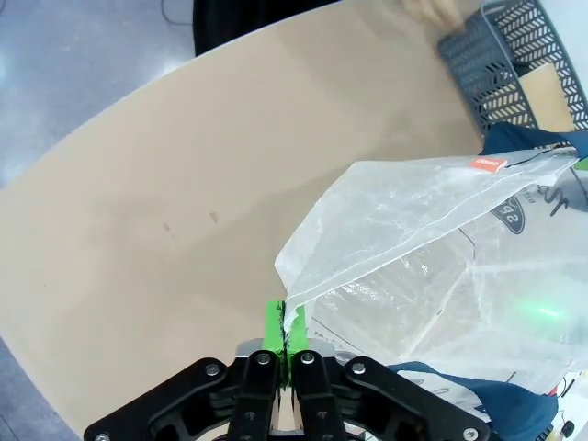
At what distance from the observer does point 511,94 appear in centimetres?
34.3

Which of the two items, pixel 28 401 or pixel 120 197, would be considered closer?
pixel 120 197

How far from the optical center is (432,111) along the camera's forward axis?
43.3 cm

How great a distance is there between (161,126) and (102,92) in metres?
0.955

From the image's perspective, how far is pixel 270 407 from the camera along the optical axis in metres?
0.082

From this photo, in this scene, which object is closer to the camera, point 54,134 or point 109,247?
point 109,247

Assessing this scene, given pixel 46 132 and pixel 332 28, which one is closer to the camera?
pixel 332 28

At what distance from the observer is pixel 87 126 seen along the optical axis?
351 millimetres

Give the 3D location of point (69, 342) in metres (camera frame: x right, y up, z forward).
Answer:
(-0.281, -0.148, 0.350)

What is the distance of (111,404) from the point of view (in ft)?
1.189

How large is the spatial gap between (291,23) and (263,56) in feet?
0.205

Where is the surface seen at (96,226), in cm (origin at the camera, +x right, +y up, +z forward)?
(-23.0, 0.1, 35.8)

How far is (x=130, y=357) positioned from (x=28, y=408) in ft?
4.427

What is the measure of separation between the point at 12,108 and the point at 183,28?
0.783 metres

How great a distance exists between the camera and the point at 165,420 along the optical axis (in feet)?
0.258

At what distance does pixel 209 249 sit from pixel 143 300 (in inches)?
4.11

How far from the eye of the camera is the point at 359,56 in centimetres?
40.2

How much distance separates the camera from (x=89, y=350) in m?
0.357

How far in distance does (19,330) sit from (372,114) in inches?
22.03

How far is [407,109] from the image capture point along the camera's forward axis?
0.423 metres

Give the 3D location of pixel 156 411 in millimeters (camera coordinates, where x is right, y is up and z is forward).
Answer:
(-36, -51, 78)
